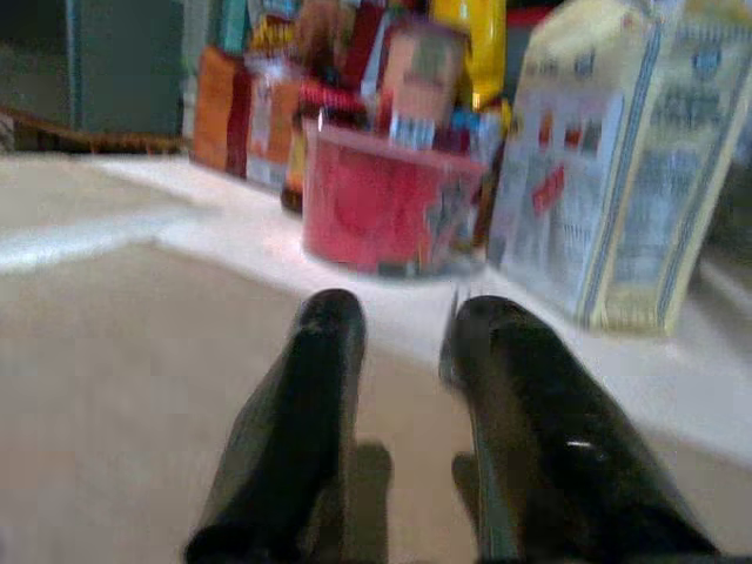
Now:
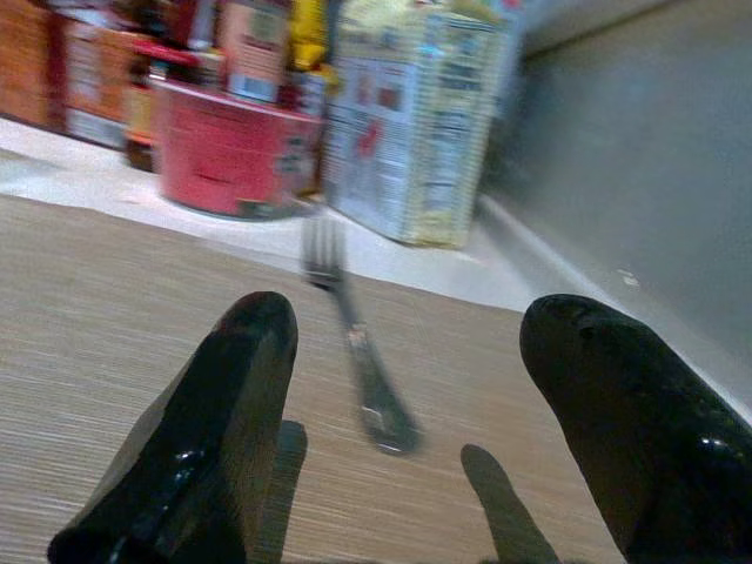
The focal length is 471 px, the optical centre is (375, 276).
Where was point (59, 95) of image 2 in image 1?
[240, 145]
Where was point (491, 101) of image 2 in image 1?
[734, 143]
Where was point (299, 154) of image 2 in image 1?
[457, 205]
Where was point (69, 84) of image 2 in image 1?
[249, 134]
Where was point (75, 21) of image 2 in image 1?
[259, 75]
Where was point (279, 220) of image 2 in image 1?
[427, 282]
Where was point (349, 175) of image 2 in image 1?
[519, 232]
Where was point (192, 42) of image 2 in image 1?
[359, 87]
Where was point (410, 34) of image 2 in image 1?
[616, 59]
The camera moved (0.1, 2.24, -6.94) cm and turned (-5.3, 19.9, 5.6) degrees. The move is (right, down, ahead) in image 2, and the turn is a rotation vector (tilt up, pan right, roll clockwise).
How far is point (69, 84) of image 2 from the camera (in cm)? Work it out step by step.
Match in image 1: (249, 134)
Lens distortion: small
Without the rotation = (249, 134) rotated by (5.3, -19.9, -5.6) degrees = (17, 78)
Parallax in x = 17 - 69 = -52 px
Pixels from centre = 17 - 375 = -358 px
Depth = (focal length × move right - pixels from centre × move ahead) / parallax = (471 × 0.1 - (-358) × (-6.94)) / (-52) = (47.1 - 2484.52) / (-52) = -2437.42 / (-52) = 46.9 cm
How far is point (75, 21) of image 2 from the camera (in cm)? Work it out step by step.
Match in image 1: (259, 75)
Lens distortion: small
Without the rotation = (259, 75) rotated by (5.3, -19.9, -5.6) degrees = (20, 3)
Parallax in x = 20 - 75 = -55 px
Pixels from centre = 20 - 375 = -355 px
Depth = (focal length × move right - pixels from centre × move ahead) / parallax = (471 × 0.1 - (-355) × (-6.94)) / (-55) = (47.1 - 2463.7) / (-55) = -2416.6 / (-55) = 43.9 cm
